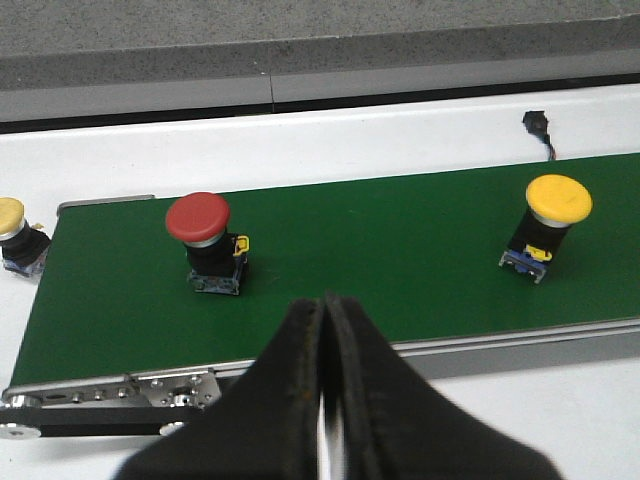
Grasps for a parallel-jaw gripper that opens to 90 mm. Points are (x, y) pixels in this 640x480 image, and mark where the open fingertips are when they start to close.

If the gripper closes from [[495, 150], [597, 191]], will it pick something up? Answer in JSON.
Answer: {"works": false, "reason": "misses"}

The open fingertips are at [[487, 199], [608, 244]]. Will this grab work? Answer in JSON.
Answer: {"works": true}

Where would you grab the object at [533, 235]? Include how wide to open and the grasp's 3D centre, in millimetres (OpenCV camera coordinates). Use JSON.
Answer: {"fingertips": [[499, 207], [589, 247]], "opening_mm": 61, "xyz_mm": [149, 6, 332]}

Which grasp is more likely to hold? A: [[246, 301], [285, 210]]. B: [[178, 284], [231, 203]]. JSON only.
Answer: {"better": "B", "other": "misses"}

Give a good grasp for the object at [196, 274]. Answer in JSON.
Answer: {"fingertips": [[161, 258], [252, 227]]}

